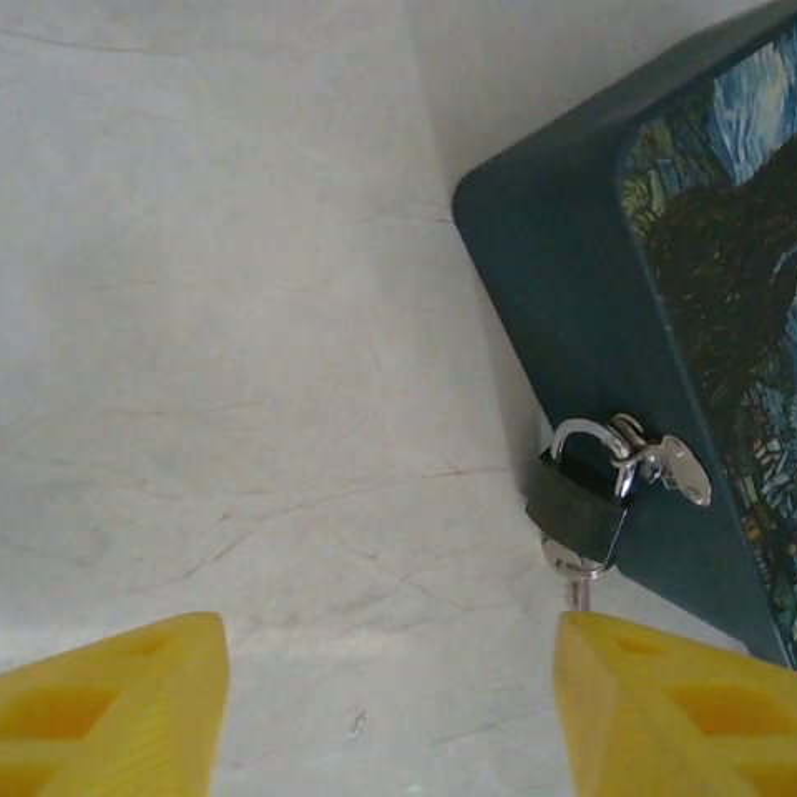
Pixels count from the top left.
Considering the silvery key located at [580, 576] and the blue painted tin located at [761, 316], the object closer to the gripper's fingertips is the blue painted tin.
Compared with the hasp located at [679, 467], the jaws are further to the left in the image.
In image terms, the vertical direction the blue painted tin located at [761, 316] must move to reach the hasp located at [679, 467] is down.
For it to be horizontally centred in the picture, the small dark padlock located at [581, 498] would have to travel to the left.
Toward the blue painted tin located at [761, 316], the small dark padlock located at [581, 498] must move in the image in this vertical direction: up.
